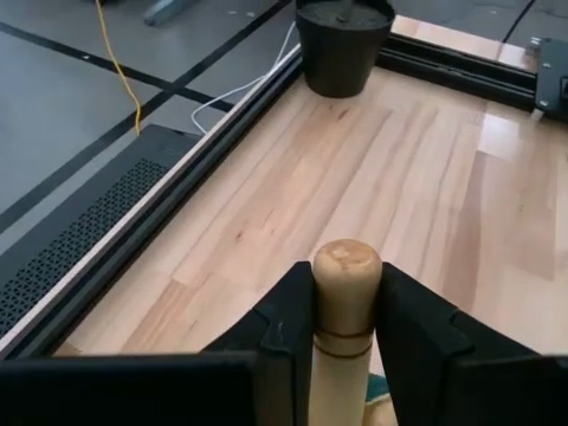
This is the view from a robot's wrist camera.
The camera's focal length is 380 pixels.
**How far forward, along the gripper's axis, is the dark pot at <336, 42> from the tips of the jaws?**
37.3 centimeters

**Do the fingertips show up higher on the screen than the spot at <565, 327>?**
yes

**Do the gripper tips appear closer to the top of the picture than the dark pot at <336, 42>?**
no

